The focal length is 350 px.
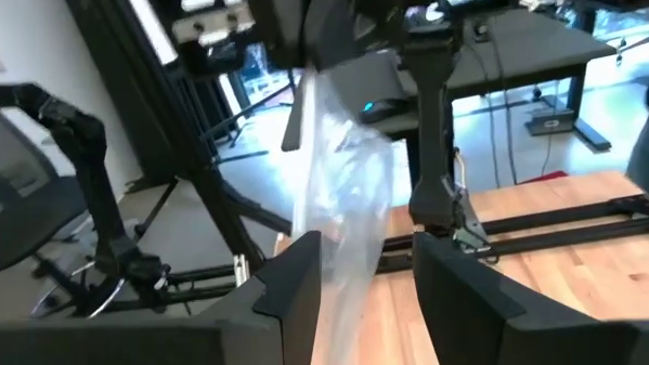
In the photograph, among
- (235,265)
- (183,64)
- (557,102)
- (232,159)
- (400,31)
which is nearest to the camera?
(400,31)

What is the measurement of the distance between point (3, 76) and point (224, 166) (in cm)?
140.5

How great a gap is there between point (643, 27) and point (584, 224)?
319.8 centimetres

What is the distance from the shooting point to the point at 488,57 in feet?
2.675

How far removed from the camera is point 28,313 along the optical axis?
196.1 cm

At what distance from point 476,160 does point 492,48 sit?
1.394m

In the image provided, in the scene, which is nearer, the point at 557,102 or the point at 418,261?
the point at 418,261

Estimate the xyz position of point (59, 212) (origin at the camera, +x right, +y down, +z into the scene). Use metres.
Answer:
(-1.184, 0.136, 1.593)

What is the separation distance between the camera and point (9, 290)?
218.7cm

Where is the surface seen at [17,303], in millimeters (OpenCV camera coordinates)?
(-1759, 697, 2056)

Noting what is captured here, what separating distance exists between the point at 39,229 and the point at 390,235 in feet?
5.034

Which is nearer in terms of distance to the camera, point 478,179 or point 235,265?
point 235,265

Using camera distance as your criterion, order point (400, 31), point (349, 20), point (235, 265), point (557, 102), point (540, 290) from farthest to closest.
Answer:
point (557, 102)
point (235, 265)
point (540, 290)
point (400, 31)
point (349, 20)

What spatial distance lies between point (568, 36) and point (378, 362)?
2.866 feet

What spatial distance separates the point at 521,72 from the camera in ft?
2.476

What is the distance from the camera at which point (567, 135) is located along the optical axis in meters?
2.102

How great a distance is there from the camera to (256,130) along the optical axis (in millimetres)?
3268

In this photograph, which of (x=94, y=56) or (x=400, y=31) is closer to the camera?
(x=400, y=31)

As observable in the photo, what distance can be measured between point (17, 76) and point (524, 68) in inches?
106.95

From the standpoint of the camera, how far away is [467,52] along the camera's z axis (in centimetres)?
87.1

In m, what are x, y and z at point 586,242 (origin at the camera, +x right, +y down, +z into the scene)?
(0.465, 0.106, 0.598)

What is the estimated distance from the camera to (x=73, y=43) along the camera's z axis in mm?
2421

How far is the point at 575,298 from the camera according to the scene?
525mm
